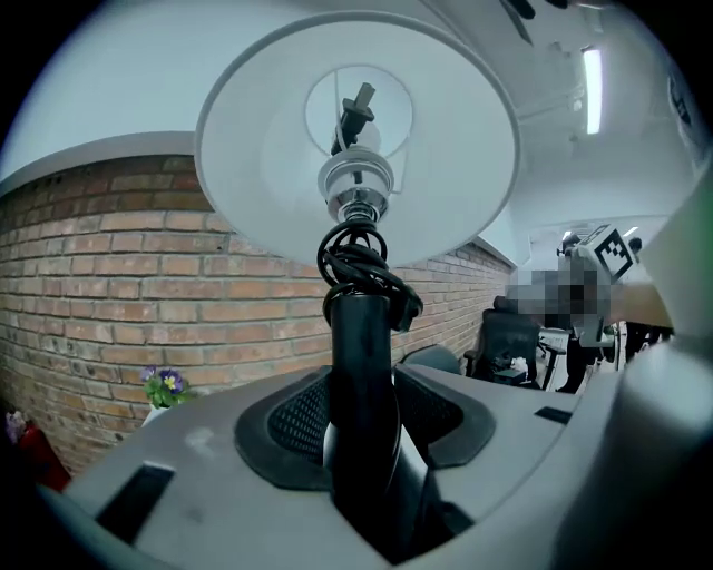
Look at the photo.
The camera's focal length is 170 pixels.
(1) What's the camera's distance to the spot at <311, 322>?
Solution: The camera is 49.6 centimetres from the spot at <311, 322>.
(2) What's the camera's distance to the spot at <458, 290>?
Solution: The camera is 103.9 centimetres from the spot at <458, 290>.
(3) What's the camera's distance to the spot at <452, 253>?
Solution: The camera is 100.1 centimetres from the spot at <452, 253>.
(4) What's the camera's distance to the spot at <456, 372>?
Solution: The camera is 75.7 centimetres from the spot at <456, 372>.
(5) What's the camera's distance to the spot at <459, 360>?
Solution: The camera is 108.7 centimetres from the spot at <459, 360>.
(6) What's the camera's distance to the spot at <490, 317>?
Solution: The camera is 124.7 centimetres from the spot at <490, 317>.
